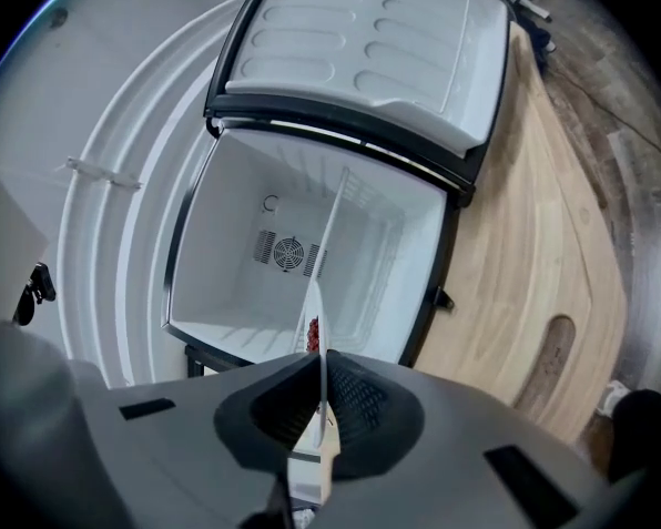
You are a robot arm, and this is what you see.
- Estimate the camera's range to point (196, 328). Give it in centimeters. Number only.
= 24.5
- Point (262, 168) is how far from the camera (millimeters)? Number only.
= 339
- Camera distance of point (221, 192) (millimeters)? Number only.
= 282
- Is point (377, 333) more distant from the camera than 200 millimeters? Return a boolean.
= true
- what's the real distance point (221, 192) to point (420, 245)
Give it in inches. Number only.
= 15.6
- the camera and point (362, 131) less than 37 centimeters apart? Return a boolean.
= true
